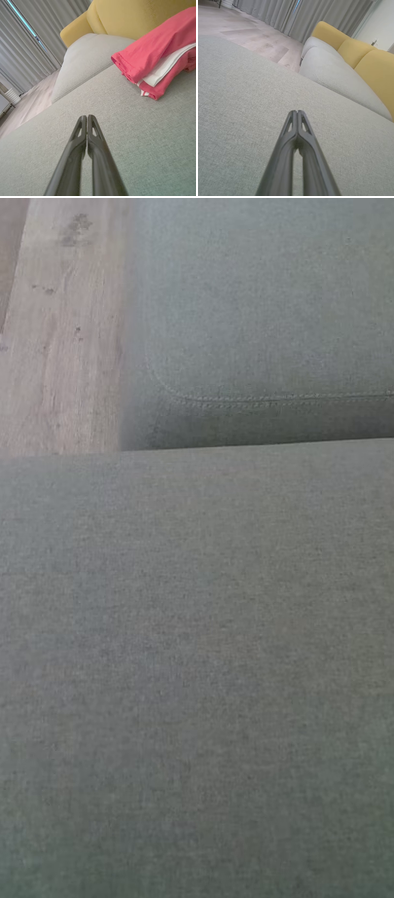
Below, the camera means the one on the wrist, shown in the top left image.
Q: Estimate the camera's range to the garment at x=172, y=46. A rough figure will do.
A: 0.2 meters
Q: What's the distance from my viewpoint to the spot at pixel x=63, y=29?
(A) 4.6 meters
(B) 8.0 meters
(C) 1.5 meters
(D) 2.6 meters
A: (D) 2.6 meters
Q: Say which is more distant from the camera: the spot at pixel x=167, y=155 or the spot at pixel x=25, y=60.
(A) the spot at pixel x=25, y=60
(B) the spot at pixel x=167, y=155
A: (A) the spot at pixel x=25, y=60
Q: What is the depth value of the spot at pixel x=91, y=23?
(A) 2.1 meters
(B) 4.7 meters
A: (A) 2.1 meters
Q: From the camera, how far is the spot at pixel x=153, y=97?
(A) 0.2 meters
(B) 0.1 meters
(C) 0.4 meters
A: (A) 0.2 meters
Q: Say the depth of the spot at pixel x=50, y=23.
(A) 1.6 meters
(B) 3.2 meters
A: (B) 3.2 meters
Q: camera to the spot at pixel x=57, y=30 distance pls
(A) 2.3 meters
(B) 3.3 meters
A: (B) 3.3 meters
